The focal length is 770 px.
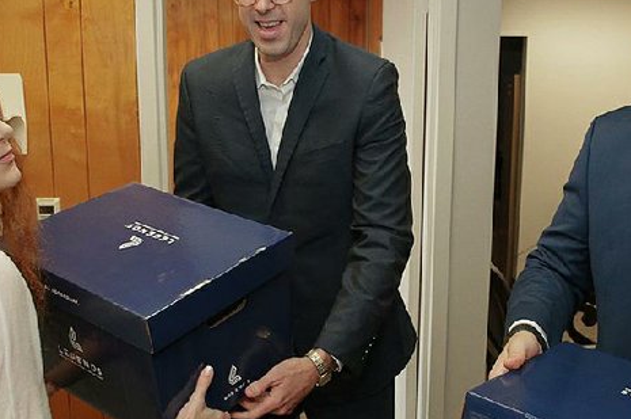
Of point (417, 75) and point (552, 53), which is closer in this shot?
point (417, 75)

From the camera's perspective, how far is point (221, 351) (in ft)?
3.97

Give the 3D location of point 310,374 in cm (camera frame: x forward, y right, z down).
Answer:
(141, -1, 31)

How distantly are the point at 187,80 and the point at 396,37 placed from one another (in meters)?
1.30

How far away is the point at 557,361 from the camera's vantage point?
1.06 meters

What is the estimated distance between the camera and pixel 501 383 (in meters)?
1.00

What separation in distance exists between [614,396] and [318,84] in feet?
2.87

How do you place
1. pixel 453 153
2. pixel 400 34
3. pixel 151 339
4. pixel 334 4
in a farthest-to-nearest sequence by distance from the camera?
1. pixel 334 4
2. pixel 400 34
3. pixel 453 153
4. pixel 151 339

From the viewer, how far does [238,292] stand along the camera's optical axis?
1173 millimetres

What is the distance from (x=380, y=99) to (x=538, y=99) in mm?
4817

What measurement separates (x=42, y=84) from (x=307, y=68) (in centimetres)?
95

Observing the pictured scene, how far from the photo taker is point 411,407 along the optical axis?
2490mm

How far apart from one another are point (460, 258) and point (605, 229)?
104 centimetres

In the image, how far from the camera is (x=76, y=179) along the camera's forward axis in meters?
2.22

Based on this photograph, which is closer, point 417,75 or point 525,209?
point 417,75

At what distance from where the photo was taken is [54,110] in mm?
2190

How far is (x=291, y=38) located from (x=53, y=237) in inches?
23.8

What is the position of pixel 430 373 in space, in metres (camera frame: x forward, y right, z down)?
(2.29, 0.35, 0.50)

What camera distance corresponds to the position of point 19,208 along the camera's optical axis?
1.20 meters

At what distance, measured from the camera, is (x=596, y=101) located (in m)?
6.14

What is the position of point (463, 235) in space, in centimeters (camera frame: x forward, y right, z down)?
(223, 44, 8)

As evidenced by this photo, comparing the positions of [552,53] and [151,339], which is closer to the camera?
[151,339]

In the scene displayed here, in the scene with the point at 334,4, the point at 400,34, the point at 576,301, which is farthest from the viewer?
the point at 334,4
